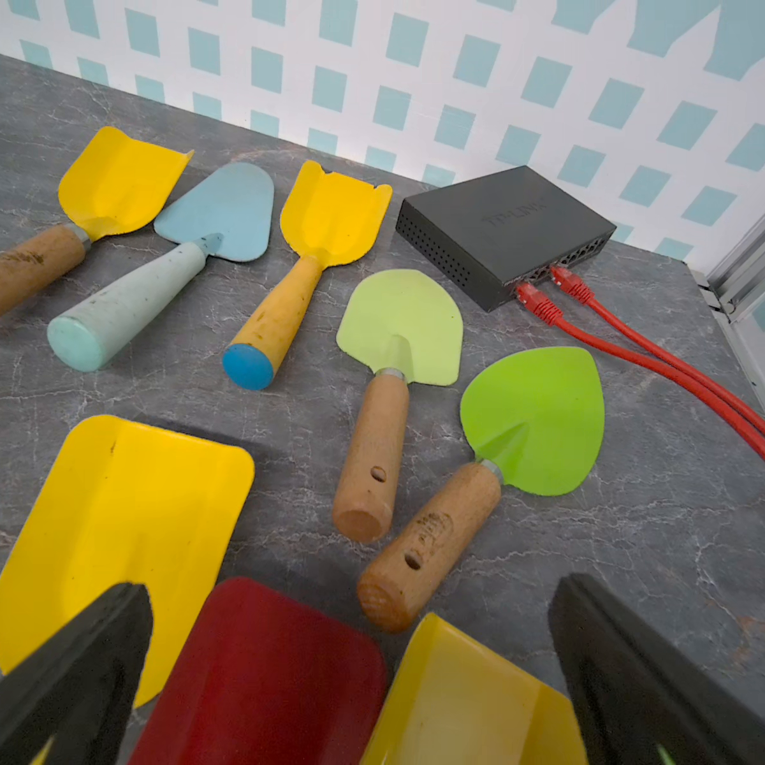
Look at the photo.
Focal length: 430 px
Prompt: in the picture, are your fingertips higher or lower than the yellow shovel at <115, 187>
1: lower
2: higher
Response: 1

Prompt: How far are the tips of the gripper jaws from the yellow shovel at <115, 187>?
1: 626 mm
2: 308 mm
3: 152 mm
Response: 2

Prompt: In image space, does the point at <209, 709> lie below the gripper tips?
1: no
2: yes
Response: 2

